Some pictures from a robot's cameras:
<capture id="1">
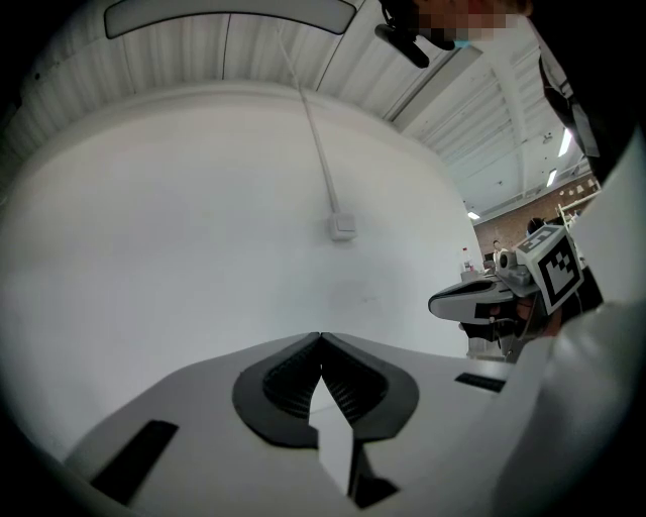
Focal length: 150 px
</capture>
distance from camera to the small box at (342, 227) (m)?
Roughly 0.493 m.

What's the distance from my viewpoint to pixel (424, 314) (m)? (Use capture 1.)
Roughly 0.621 m.

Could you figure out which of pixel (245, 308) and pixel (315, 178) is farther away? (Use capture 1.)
Pixel (315, 178).

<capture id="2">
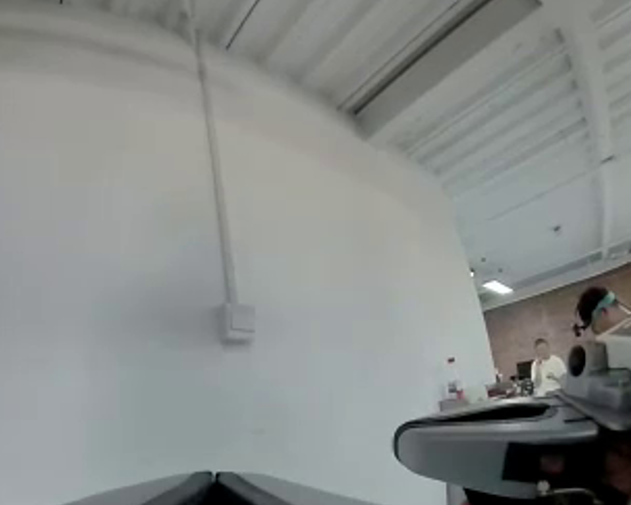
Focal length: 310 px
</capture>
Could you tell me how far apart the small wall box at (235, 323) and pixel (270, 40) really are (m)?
Roughly 1.273 m.

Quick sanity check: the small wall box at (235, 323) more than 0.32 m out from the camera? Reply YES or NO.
YES.

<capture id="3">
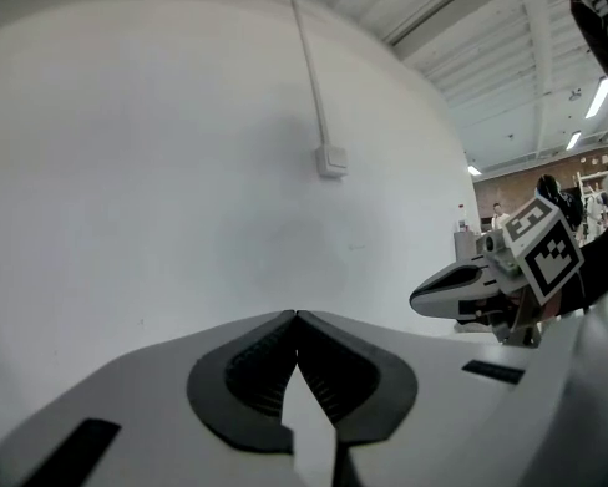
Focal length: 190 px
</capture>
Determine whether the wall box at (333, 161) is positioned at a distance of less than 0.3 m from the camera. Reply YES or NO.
NO.

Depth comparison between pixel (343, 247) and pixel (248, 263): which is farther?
Pixel (343, 247).

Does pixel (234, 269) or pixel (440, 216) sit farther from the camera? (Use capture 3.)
Pixel (440, 216).

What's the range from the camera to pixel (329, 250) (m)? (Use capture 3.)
Roughly 0.534 m.

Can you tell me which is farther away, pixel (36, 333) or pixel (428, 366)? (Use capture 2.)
Pixel (428, 366).

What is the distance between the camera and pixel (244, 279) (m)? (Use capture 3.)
Roughly 0.418 m.

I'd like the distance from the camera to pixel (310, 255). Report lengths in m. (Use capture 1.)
Roughly 0.474 m.

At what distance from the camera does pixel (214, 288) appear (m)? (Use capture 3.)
Roughly 0.387 m.

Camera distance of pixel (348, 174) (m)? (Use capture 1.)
Roughly 0.637 m.

